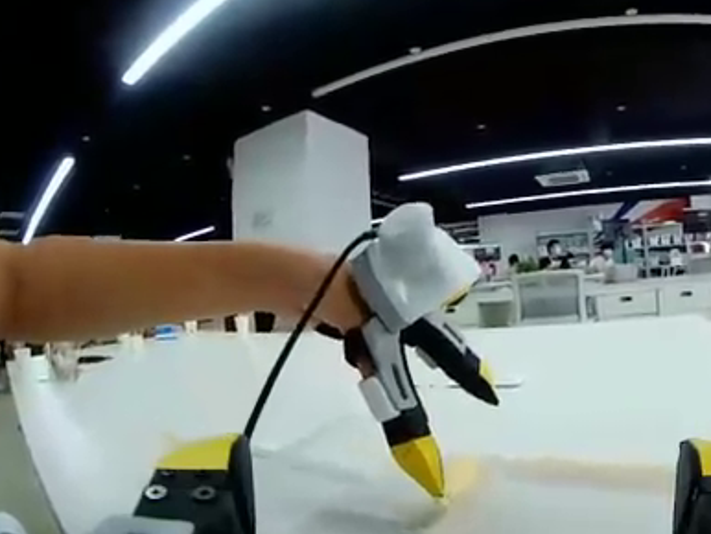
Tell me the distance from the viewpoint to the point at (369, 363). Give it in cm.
27.1 centimeters
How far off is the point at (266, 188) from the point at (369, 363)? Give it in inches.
144.7 inches
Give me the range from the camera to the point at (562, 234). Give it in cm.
464.6 centimeters
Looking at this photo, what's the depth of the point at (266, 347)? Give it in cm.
133.8 centimeters
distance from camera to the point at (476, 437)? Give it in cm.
39.4 centimeters
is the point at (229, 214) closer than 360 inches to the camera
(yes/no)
yes
